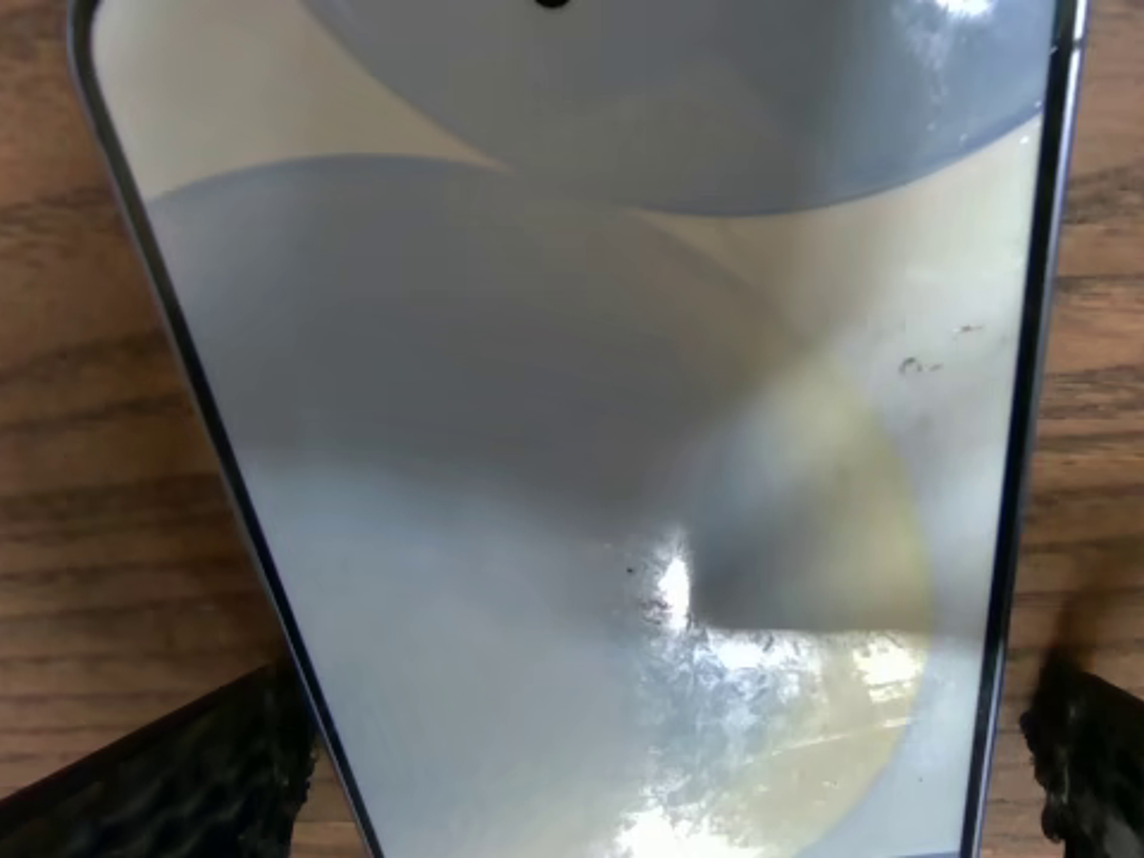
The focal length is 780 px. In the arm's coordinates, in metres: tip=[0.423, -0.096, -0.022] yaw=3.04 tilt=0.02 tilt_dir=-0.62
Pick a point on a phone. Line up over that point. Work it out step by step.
Phone: pixel (599, 253)
Going straight down, the gripper lands at: (671, 704)
Offset right in the image ≈ -0.006 m
Offset up in the image ≈ 0.057 m
Image right, in the arm's axes = (cos(yaw), sin(yaw)) = (cos(3.04), sin(3.04)) = (-0.995, 0.101)
Image up, in the arm's axes = (-sin(yaw), cos(yaw)) = (-0.101, -0.995)
Move = offset right · image right + offset up · image up = -0.006 · (-0.995, 0.101) + 0.057 · (-0.101, -0.995) = (0.000, -0.057) m
Goal = tip + move = (0.423, -0.096) + (0.000, -0.057) = (0.423, -0.153) m
Length of the move = √(0.000² + (-0.057)²) = 0.057 m
Lined up before moving (within 0.02 m)? 0.057 ≥ 0.02, so no
